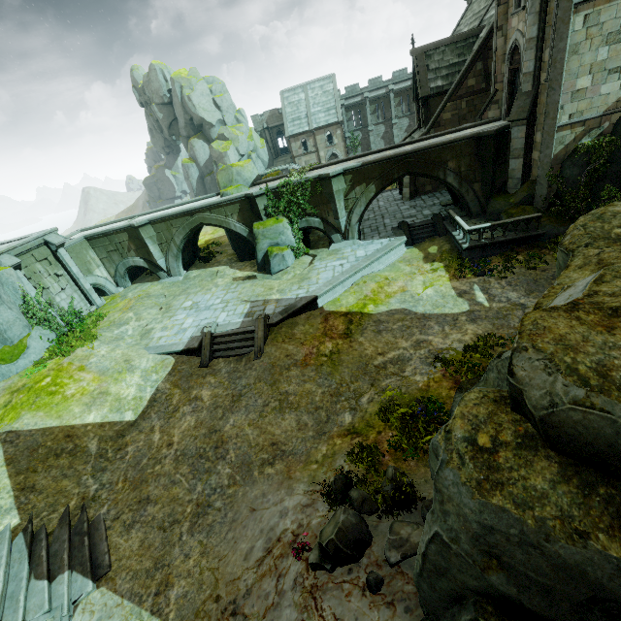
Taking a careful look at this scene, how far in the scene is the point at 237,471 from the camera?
1080 cm

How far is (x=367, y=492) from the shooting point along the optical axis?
7.79 m

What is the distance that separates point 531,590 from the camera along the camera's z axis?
2.59 metres

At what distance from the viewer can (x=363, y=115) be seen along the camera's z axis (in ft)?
161

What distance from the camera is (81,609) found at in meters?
8.04

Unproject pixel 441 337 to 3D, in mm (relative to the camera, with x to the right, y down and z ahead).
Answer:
(5753, 1176, 13688)

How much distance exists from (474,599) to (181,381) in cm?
1405

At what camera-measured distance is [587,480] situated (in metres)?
2.44

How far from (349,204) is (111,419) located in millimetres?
17820

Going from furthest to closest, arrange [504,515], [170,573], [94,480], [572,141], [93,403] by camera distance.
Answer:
[572,141] → [93,403] → [94,480] → [170,573] → [504,515]

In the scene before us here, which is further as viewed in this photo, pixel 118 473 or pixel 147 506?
pixel 118 473

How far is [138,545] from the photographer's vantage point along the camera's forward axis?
928cm

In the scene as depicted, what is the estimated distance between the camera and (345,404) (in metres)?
12.3

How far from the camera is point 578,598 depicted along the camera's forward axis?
2.42 m

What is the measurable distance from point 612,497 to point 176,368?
16.1 m

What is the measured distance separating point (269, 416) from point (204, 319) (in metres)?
8.23

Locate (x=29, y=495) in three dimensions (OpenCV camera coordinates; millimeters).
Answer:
(-9690, 6376, 10711)

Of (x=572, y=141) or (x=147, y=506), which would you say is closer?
(x=147, y=506)

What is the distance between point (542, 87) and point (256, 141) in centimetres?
4298

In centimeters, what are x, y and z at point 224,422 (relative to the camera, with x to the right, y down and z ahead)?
(-340, 444, 1230)

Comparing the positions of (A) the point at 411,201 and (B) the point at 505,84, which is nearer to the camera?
(B) the point at 505,84

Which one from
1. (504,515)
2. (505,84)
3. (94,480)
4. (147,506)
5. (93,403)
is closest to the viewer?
(504,515)

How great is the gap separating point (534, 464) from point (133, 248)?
2739 cm
